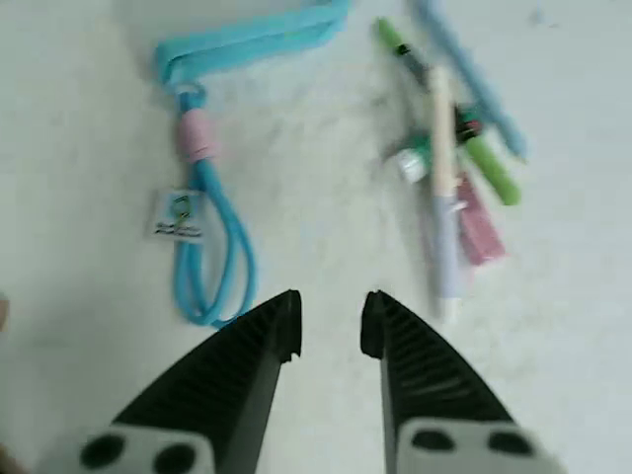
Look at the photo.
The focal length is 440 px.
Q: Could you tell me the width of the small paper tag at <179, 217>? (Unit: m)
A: 0.025m.
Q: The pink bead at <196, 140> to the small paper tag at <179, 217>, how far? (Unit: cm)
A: 4.3cm.
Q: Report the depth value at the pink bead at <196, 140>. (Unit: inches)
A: 9.5in.
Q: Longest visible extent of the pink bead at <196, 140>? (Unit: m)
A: 0.028m.
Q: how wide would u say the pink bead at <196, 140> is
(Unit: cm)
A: 1.8cm.
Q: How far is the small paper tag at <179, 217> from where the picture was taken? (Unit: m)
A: 0.239m.
